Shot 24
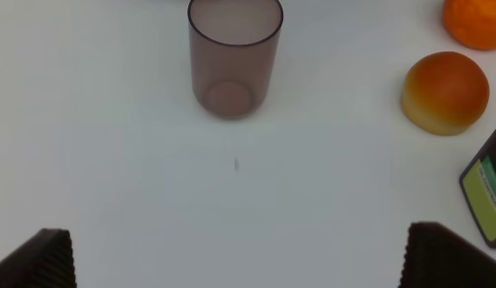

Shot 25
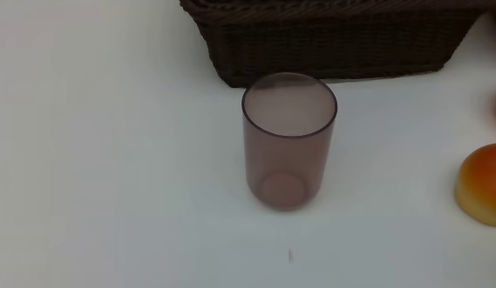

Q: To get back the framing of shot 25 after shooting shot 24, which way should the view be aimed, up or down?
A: up
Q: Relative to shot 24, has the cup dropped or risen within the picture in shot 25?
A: dropped
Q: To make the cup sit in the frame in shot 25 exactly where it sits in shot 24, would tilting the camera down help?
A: yes
